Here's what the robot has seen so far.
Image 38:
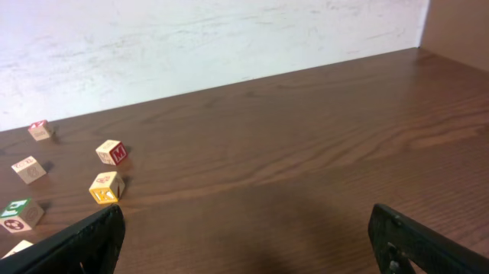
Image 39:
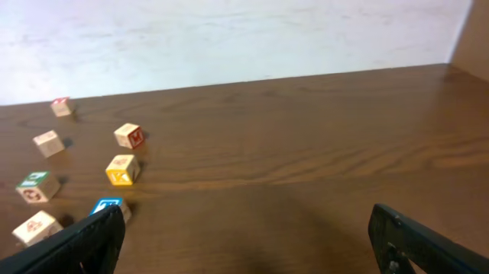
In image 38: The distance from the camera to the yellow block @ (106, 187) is 32.4 cm.
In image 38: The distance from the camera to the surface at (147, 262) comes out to 26.0 cm.
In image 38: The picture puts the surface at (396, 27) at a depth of 57.1 cm.
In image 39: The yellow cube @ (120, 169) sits 33.0 cm from the camera.
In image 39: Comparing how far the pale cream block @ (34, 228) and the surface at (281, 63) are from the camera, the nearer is the pale cream block @ (34, 228).
